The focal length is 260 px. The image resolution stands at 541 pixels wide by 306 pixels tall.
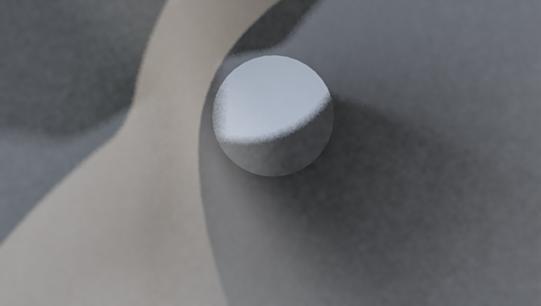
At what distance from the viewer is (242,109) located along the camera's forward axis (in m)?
0.10

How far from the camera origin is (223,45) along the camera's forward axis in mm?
70

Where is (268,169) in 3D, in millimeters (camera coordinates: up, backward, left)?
(-7, -110, 1)

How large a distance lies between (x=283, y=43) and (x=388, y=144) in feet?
0.16

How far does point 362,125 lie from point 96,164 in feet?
0.26

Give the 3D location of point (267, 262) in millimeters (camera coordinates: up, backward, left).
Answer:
(-28, -61, 1)

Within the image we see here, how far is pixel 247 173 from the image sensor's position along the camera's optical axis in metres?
0.11

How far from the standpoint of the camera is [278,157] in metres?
0.11

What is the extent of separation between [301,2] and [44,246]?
0.07 meters

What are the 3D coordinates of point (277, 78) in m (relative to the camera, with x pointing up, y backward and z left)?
(0.030, -0.102, -0.003)

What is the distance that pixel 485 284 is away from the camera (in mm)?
29

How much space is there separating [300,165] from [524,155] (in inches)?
3.46

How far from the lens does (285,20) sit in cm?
6.4

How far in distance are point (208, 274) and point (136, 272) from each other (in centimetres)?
1.7

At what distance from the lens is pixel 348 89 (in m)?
0.09

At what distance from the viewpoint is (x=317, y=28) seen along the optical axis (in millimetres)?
66

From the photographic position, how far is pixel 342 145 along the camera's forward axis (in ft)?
0.32
